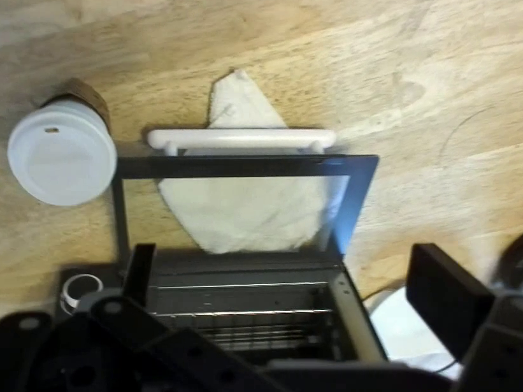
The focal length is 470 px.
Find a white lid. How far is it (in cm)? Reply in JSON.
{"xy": [61, 143], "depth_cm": 38.2}
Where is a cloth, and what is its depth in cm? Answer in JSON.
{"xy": [239, 213], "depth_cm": 55.2}
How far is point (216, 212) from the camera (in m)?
0.547
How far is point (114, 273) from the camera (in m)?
0.576
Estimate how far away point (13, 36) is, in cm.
45.1
